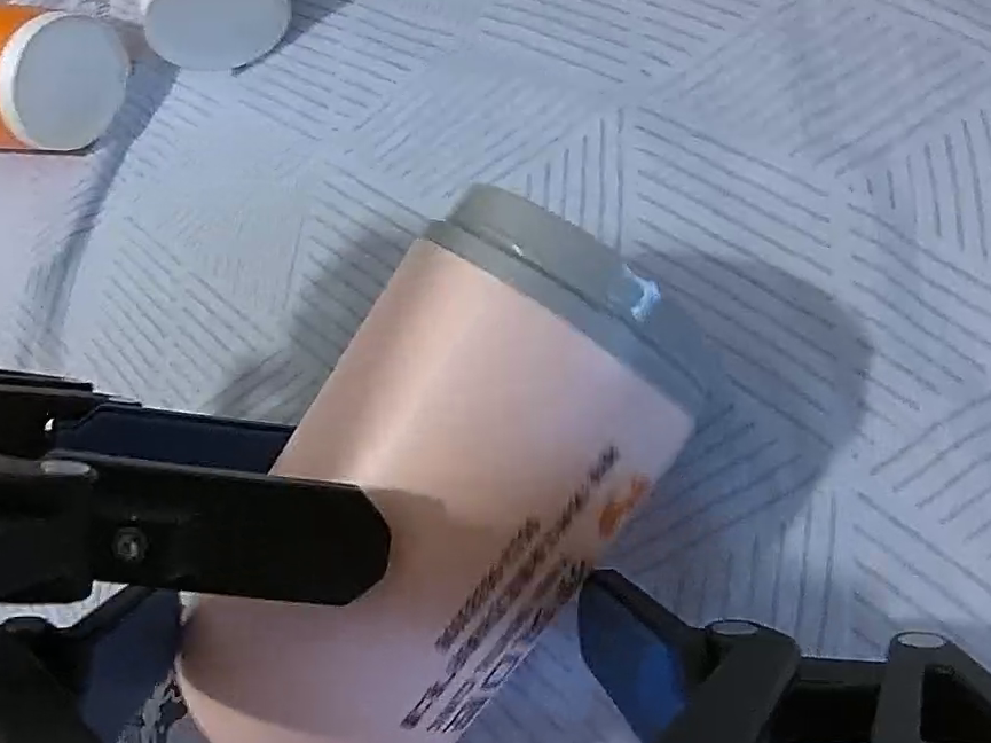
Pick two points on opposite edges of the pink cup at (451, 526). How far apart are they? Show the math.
Real size ≈ 5.0 cm
Edge pixels: (298, 429), (567, 600)
Size in the image = √((567 - 298)² + (600 - 429)²) = 319 px
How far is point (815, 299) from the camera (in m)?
0.163
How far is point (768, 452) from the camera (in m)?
0.160
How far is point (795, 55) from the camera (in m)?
0.179
